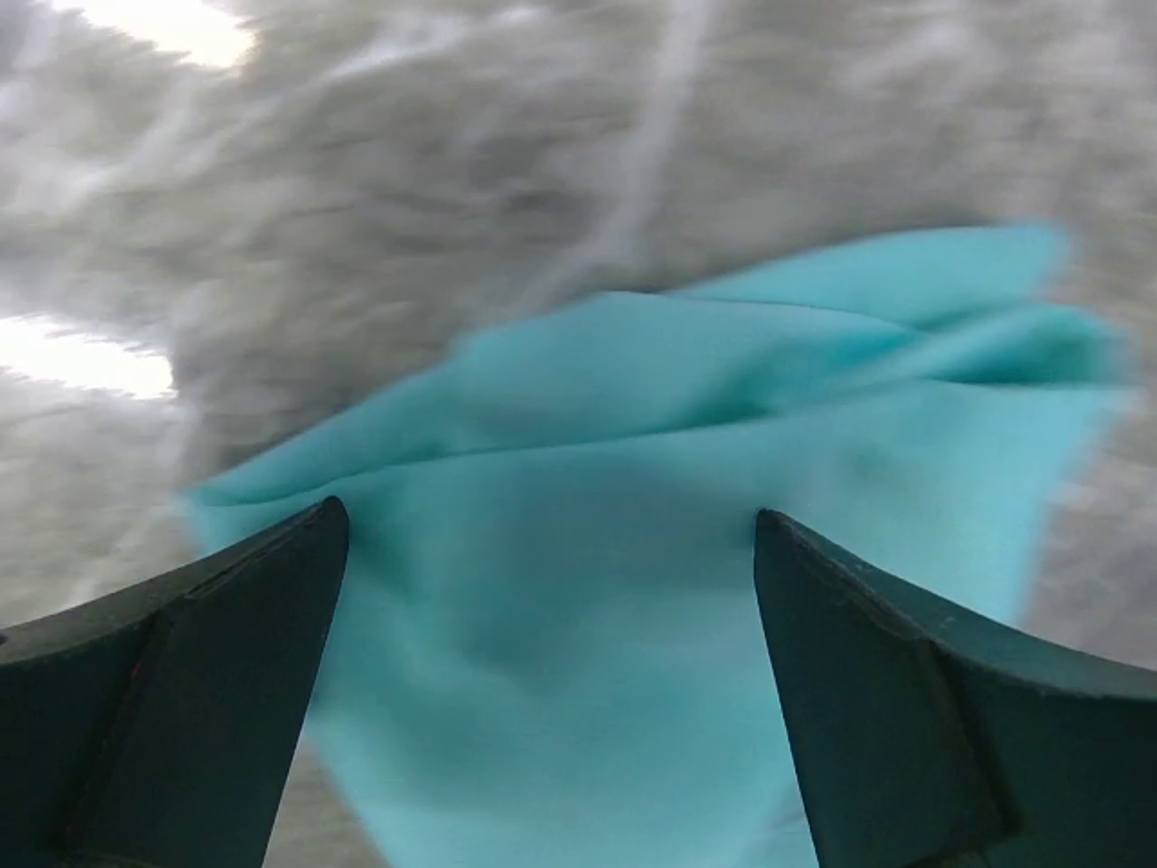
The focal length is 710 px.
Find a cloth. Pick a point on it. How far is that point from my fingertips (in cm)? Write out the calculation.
Where the fingertips would meet: pixel (547, 522), depth ≈ 14.9 cm
Cloth: pixel (548, 686), depth ≈ 17.1 cm
Forward = object depth - fingertip depth = 17.1 - 14.9 = 2.2 cm
Right of the fingertips ≈ -0.1 cm
Down from the fingertips ≈ 4.2 cm
Straight-line distance = sqrt(forward^2 + right^2 + down^2) = sqrt(2.2^2 + (-0.1)^2 + 4.2^2) = 4.7 cm
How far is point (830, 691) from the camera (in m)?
0.10
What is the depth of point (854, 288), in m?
0.17
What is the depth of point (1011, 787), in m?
0.06
